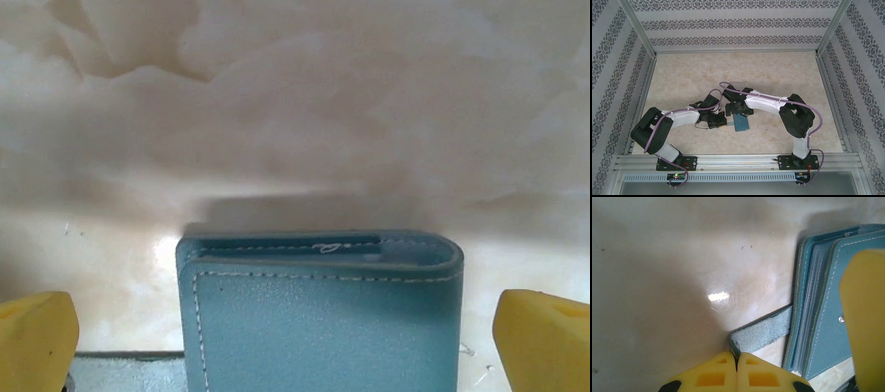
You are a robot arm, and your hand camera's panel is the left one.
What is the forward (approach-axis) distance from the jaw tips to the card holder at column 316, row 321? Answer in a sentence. In the pointing direction, the distance still to close between the jaws and the card holder at column 316, row 321 is 0.7 cm.
